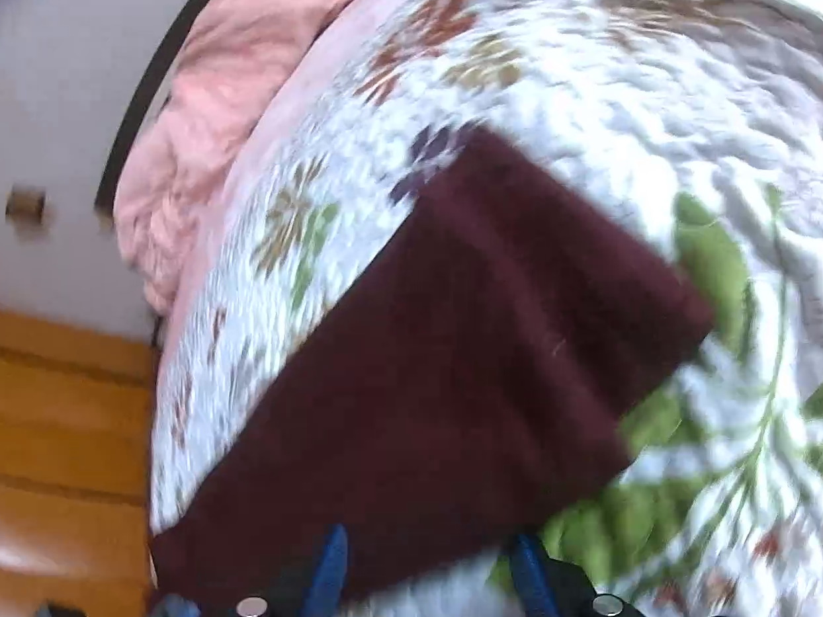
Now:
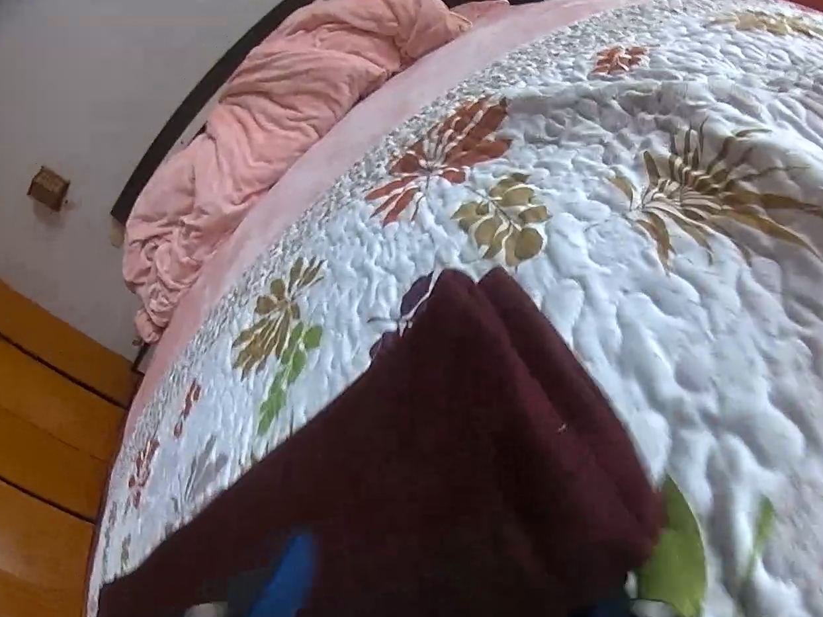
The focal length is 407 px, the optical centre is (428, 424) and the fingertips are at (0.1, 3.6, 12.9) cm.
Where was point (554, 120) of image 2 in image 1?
out of view
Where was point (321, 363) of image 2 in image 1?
[343, 227]
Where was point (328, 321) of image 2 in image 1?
[342, 193]
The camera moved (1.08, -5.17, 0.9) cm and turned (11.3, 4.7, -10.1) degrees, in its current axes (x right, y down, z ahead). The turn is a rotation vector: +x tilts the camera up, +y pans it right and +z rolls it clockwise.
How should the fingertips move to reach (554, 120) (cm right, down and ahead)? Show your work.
Same point in image 1: out of view, so can't triangulate
Depth ≈ 19.8 cm
Right of the camera ≈ 8.1 cm
Down from the camera ≈ -19.5 cm
Offset = (right, down, depth) - fingertips = (8.1, -19.5, 19.8) - (0.1, 3.6, 12.9) = (8.0, -23.1, 6.9) cm
If I closed now, would that point be between the fingertips? no
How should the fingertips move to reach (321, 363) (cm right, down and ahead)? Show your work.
Same point in image 1: (343, 227)
Lens distortion: too large to triangulate
Depth ≈ 24.7 cm
Right of the camera ≈ -6.7 cm
Down from the camera ≈ -3.8 cm
Offset = (right, down, depth) - fingertips = (-6.7, -3.8, 24.7) - (0.1, 3.6, 12.9) = (-6.8, -7.4, 11.8) cm
If I closed now, would that point be between the fingertips? no
